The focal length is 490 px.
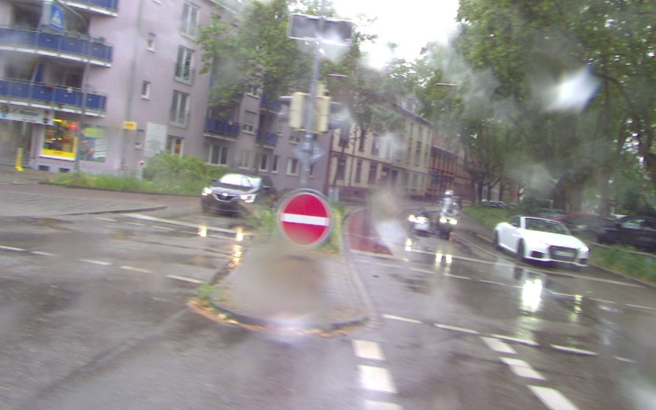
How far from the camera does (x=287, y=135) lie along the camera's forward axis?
42.2 m

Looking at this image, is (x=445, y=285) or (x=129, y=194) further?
(x=129, y=194)

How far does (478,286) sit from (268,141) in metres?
31.3

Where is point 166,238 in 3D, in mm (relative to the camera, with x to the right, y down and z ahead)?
(-3238, 634, 10089)

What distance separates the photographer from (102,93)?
2803cm

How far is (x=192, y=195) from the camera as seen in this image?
74.2ft

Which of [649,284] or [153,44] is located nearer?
[649,284]

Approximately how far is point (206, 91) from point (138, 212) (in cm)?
2119

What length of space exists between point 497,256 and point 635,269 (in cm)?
375

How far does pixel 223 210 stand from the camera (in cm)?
1562

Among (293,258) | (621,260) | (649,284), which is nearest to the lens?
(293,258)

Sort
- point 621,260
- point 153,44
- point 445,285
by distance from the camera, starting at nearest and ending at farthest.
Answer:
point 445,285 → point 621,260 → point 153,44

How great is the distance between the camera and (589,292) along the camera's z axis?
10.2 metres

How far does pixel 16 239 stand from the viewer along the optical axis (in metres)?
8.21

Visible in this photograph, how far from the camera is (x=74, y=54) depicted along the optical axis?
27198 millimetres

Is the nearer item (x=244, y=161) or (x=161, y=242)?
(x=161, y=242)

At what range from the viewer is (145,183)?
71.2 ft

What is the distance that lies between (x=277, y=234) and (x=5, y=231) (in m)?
5.87

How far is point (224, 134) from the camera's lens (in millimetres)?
34596

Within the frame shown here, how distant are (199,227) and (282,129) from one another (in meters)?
30.0

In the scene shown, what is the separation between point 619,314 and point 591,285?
3.48m

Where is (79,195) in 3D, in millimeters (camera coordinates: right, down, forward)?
(-8368, -316, 17027)

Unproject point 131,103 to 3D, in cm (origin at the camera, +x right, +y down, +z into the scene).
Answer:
(-1115, -557, 2834)
